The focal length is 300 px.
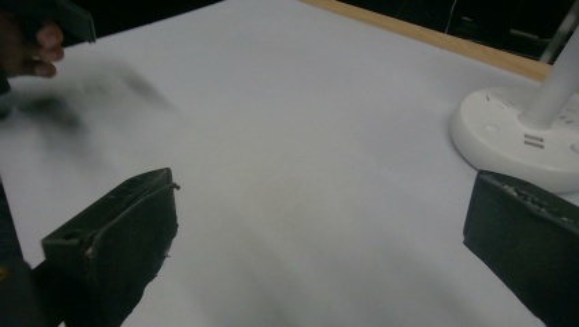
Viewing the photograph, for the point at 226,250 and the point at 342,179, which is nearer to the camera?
the point at 226,250

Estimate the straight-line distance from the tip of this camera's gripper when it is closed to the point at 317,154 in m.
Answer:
0.17

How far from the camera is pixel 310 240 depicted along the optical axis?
214 mm

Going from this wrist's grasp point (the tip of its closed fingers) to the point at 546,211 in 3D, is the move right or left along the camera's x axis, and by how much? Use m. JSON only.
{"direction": "right", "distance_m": 0.049}

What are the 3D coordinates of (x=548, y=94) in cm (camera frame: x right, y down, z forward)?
(19.9, -5.3, 22.6)

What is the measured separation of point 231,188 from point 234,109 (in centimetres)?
11.3

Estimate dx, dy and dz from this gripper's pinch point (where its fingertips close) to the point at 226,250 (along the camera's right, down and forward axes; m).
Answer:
(-0.054, 0.055, 0.099)

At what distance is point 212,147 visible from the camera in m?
0.29

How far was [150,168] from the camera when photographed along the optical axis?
270 millimetres

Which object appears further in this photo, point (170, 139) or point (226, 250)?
point (170, 139)

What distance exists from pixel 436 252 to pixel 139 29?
21.22 inches

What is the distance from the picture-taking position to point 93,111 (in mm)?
334

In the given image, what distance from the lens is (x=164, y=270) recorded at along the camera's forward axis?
0.661 ft

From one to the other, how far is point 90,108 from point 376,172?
322 mm

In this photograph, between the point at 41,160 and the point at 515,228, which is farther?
the point at 41,160

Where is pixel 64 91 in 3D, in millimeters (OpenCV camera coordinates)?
(-278, -88, 365)

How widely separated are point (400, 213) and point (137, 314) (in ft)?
0.63

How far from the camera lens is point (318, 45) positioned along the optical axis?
43.1 cm

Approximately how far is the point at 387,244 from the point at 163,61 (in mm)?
375

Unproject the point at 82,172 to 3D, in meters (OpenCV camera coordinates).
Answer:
(-0.189, 0.008, 0.269)

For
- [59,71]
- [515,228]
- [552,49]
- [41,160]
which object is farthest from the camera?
[552,49]

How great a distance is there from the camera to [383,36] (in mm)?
447

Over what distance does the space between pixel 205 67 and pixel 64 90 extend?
0.571ft

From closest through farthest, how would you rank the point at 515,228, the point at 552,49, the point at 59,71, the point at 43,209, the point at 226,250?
the point at 515,228
the point at 226,250
the point at 43,209
the point at 59,71
the point at 552,49

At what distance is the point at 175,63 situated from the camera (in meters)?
0.41

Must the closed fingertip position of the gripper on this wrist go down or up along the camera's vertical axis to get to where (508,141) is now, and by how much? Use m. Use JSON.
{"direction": "up", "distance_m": 0.024}

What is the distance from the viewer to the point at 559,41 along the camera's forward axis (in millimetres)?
1342
